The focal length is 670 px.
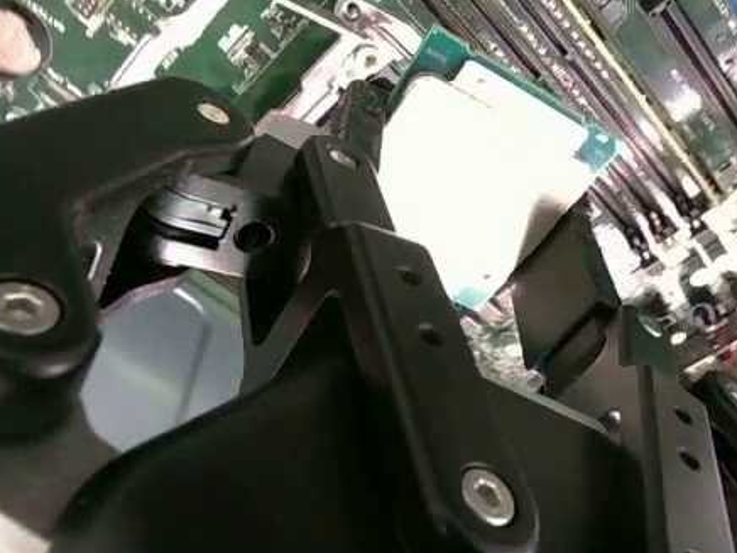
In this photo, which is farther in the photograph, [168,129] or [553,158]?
[553,158]

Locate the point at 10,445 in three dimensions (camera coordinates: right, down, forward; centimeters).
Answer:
(-3.4, 1.6, 6.6)

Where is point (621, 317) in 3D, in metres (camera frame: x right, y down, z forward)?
(0.049, 0.008, 0.127)

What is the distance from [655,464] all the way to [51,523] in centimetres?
7.2

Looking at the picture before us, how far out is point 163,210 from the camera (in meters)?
0.108

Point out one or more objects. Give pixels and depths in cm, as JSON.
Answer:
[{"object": "cpu", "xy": [491, 171], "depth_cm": 14.5}]

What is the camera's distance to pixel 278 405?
7.5 cm

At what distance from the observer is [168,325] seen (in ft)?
0.831

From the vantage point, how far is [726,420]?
0.117 meters

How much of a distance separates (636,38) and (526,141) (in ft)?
0.307

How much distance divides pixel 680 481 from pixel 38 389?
3.02 inches

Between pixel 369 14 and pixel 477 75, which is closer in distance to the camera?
pixel 477 75

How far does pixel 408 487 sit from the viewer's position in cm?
6.7

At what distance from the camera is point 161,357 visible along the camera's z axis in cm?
24.1

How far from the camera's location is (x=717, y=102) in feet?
0.705

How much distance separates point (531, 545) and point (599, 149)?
0.334ft

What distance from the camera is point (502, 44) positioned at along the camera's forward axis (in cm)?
20.8

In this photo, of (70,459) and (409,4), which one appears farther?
(409,4)
